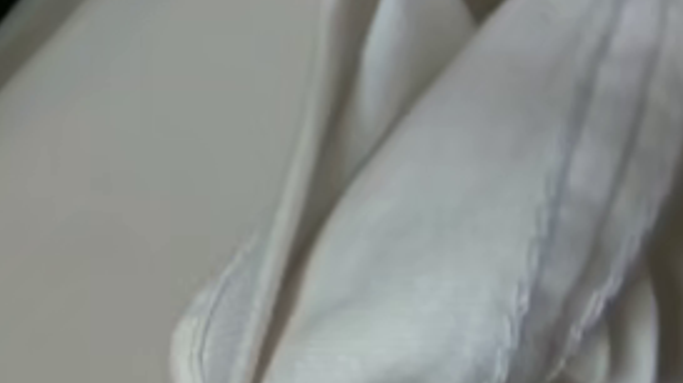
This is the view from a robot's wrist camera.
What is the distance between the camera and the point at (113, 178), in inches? Around 14.0 inches.
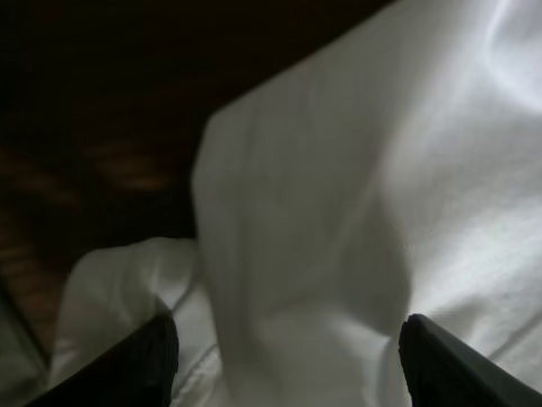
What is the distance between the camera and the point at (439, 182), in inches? Around 4.3 inches.
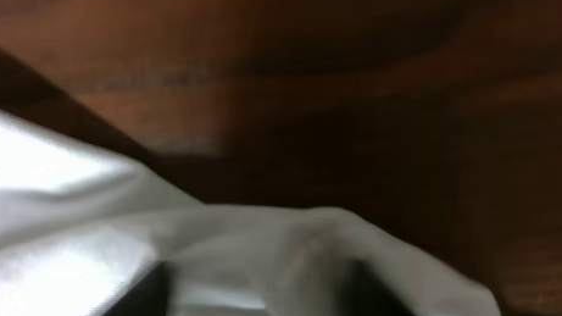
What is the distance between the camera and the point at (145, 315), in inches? Around 2.8 inches.
